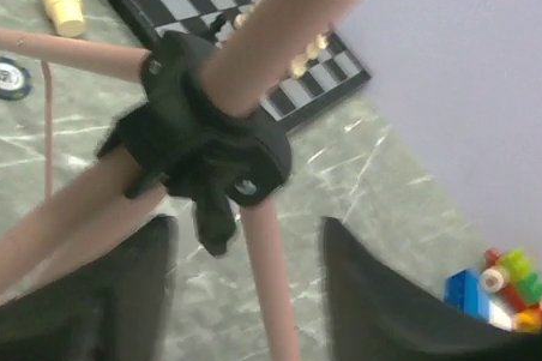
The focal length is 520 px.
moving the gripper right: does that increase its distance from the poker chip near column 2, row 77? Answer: yes
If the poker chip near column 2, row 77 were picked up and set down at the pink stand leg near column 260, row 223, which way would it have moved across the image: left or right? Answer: right
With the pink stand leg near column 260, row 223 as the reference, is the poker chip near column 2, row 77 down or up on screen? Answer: up
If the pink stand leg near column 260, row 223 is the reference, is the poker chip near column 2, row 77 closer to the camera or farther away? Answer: farther
